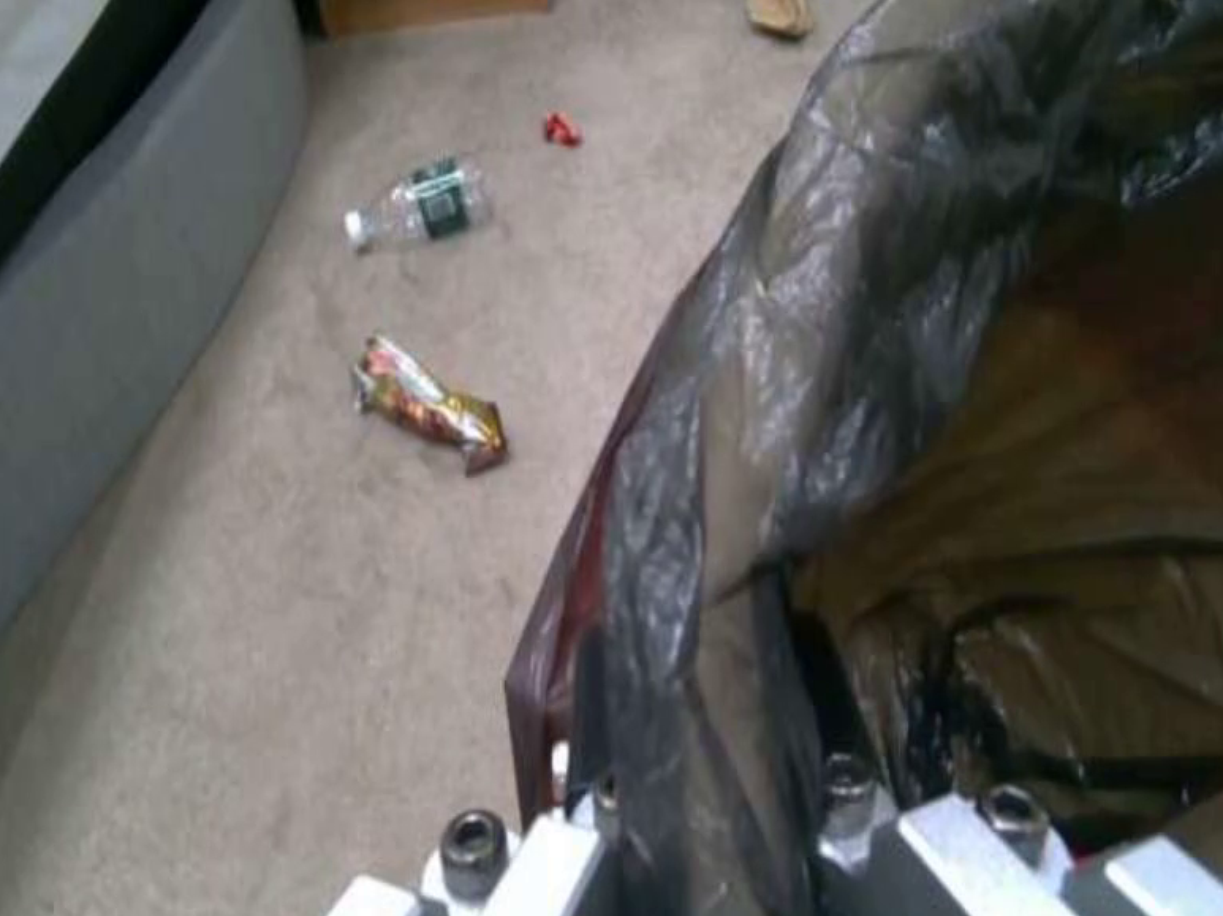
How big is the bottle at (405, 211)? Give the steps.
Real size ≈ 19.2 cm
Edge pixels: (346, 235), (485, 181)
Size in the image = √((485 - 346)² + (235 - 181)²) = 149 px
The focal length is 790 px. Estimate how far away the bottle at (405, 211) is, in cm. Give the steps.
Distance = focal length · real size / size in the image = 790 · 19.2 / 149 = 101.8 cm
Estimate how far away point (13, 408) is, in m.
0.69
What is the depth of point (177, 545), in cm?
75.0
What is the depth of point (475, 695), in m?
0.63
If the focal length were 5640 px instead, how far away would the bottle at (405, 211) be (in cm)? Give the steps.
Distance = focal length · real size / size in the image = 5640 · 19.2 / 149 = 726.8 cm
